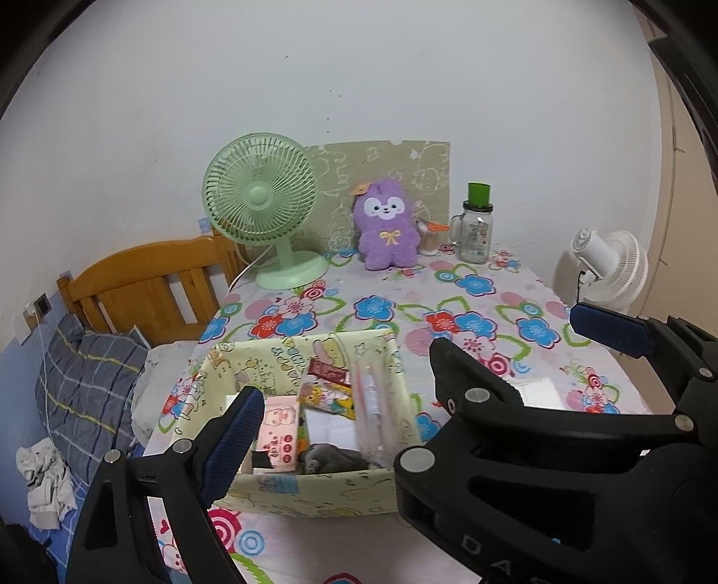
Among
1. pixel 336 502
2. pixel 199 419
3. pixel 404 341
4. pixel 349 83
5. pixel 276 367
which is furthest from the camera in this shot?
pixel 349 83

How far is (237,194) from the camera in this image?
1.349 feet

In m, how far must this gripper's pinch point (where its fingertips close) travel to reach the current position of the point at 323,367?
0.14

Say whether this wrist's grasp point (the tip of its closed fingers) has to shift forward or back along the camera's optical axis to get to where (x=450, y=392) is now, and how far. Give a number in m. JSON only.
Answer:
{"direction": "back", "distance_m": 0.049}

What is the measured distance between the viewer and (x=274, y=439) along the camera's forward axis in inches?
9.27

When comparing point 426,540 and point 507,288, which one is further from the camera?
point 507,288

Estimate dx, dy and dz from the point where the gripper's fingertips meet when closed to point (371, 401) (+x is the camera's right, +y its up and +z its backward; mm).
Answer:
(8, -38, -92)

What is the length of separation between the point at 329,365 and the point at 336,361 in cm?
1.8

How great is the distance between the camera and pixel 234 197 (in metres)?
0.41

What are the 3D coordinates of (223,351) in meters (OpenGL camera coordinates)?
(-0.150, -0.040, -0.271)

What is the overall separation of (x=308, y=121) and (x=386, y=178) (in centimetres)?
24.3

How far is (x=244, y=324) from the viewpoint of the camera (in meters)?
0.47

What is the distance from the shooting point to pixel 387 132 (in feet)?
1.85

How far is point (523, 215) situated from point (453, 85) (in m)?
0.43

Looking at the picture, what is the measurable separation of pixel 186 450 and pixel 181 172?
2.534 feet

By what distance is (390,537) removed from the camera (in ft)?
0.60

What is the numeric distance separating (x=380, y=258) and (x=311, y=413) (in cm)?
38.9

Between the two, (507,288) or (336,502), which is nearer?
(336,502)

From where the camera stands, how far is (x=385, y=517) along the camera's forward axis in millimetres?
202

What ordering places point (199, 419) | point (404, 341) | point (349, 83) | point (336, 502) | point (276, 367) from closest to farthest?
point (336, 502) → point (199, 419) → point (276, 367) → point (404, 341) → point (349, 83)

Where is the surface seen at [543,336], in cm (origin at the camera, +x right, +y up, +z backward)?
(29.7, -3.7, -38.1)

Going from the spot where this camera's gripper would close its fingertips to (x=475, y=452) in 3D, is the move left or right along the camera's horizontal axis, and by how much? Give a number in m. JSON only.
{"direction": "right", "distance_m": 0.028}

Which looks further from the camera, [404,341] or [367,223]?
[367,223]

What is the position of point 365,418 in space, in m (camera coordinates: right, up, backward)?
(0.004, -0.083, -0.211)

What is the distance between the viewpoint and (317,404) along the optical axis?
0.899ft

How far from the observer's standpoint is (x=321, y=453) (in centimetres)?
20.3

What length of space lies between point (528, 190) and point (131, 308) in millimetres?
1356
